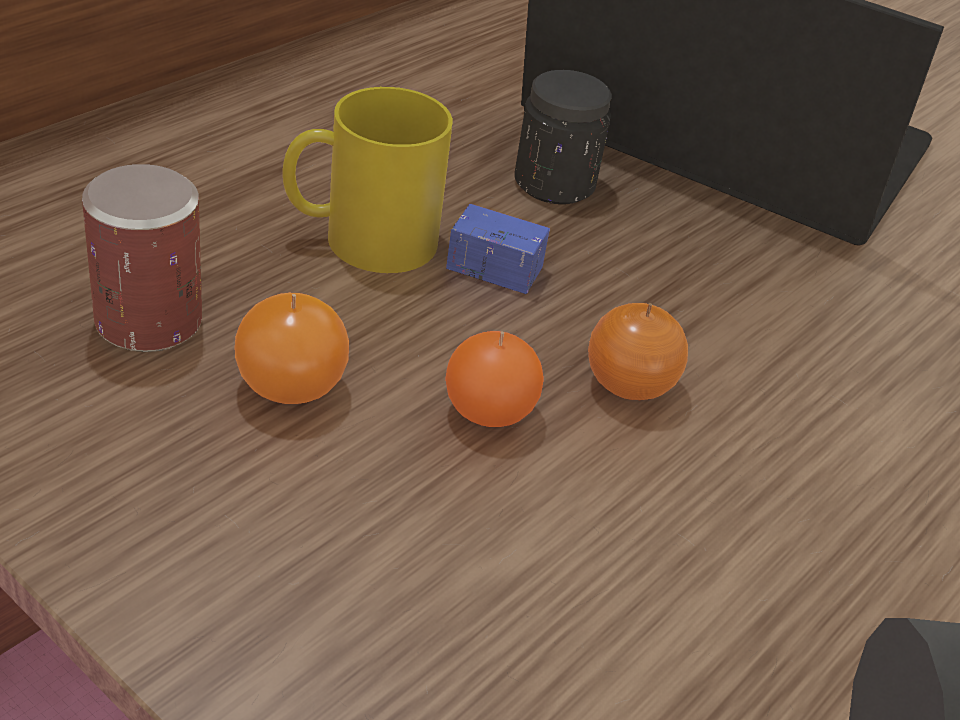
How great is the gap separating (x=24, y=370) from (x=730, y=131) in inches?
23.77

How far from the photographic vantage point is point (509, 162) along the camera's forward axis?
1.11m

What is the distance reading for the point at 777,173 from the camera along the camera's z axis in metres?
1.07

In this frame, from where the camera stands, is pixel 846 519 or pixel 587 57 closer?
pixel 846 519

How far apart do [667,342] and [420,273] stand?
8.64 inches

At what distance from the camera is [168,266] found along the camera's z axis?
821mm

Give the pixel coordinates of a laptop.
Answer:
(755, 95)

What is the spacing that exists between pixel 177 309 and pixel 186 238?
0.180 feet

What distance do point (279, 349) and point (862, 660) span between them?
422 mm

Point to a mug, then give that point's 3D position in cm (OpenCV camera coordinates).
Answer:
(381, 178), at (-7.2, -13.2, 91.2)

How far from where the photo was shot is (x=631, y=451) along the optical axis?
848 mm

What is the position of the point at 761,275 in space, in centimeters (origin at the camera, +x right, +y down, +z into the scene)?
(23.1, -6.9, 102.7)

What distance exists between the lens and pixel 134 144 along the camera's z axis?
1.06 meters

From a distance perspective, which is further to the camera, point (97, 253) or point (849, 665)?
point (97, 253)

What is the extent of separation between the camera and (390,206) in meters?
0.93

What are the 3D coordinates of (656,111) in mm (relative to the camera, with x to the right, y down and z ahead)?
(155, -218, 1098)

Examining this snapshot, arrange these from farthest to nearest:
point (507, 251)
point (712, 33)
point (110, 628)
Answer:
point (712, 33), point (507, 251), point (110, 628)

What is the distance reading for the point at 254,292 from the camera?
0.93m

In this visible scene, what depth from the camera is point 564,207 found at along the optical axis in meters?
1.07
